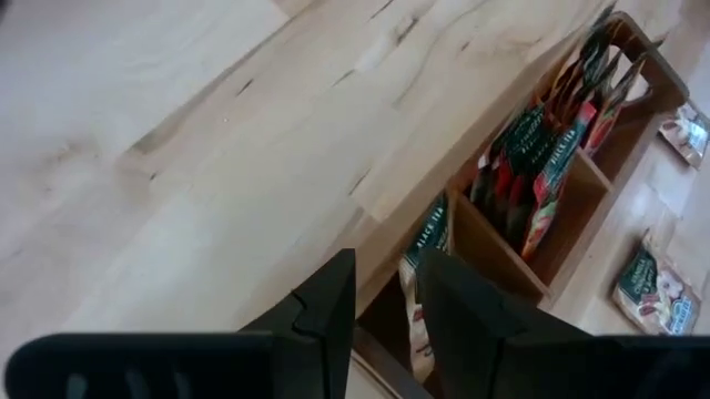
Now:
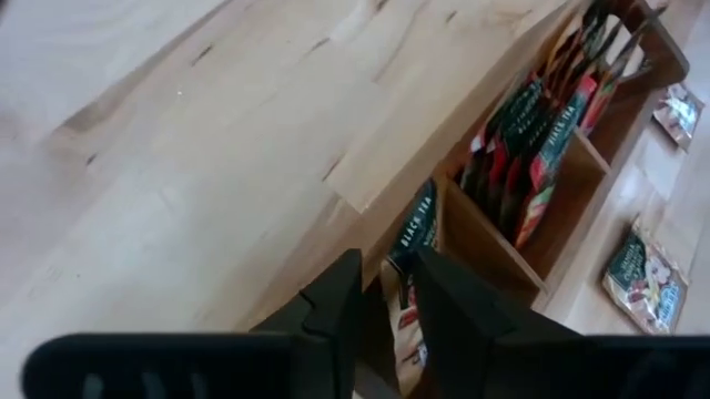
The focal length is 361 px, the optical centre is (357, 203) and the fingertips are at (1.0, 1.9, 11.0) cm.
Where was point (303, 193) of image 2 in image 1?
[331, 205]
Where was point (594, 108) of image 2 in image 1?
[597, 130]
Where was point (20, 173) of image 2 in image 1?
[98, 188]
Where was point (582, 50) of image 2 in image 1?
[583, 78]
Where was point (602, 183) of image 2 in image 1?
[604, 199]
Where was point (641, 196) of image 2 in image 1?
[652, 213]
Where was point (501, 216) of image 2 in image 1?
[508, 227]
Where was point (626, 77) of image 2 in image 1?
[629, 101]
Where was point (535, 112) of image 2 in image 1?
[537, 134]
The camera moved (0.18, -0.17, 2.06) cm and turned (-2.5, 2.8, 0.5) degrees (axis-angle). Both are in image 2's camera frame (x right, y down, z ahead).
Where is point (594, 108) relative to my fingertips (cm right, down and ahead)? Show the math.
In image 1: (597, 130)
Lens distortion: small
With the camera's turn undone = (597, 130) rotated by (2.5, -2.8, -0.5) degrees = (574, 114)
Shift in x = 574 - 594 = -20 px
Pixels from centre = 574 - 357 = 217 px
Depth = (focal length * move right - pixels from centre * move ahead) / shift = (361 * 0.18 - 217 * 2.06) / (-20) = (64.98 - 447.02) / (-20) = -382.04 / (-20) = 19.1 cm
Right of the camera ~ 12.7 cm
Down from the camera ~ -5.1 cm
From the fingertips = (right, down, depth) - fingertips = (12.7, -5.1, 19.1) - (1.0, 1.9, 11.0) = (11.7, -7.0, 8.1) cm
Would closing now pinch that exact spot? no
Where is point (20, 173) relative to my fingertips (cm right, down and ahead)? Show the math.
In image 1: (98, 188)
Lens distortion: small
With the camera's turn undone = (98, 188) rotated by (2.5, -2.8, -0.5) degrees = (69, 174)
Shift in x = 69 - 20 = 49 px
Pixels from centre = 69 - 357 = -288 px
Depth = (focal length * move right - pixels from centre * move ahead) / shift = (361 * 0.18 - (-288) * 2.06) / 49 = (64.98 - (-593.28)) / 49 = 658.26 / 49 = 13.4 cm
Right of the camera ~ -12.7 cm
Down from the camera ~ -1.1 cm
From the fingertips = (right, down, depth) - fingertips = (-12.7, -1.1, 13.4) - (1.0, 1.9, 11.0) = (-13.7, -3.0, 2.4) cm
Would closing now pinch that exact spot? no
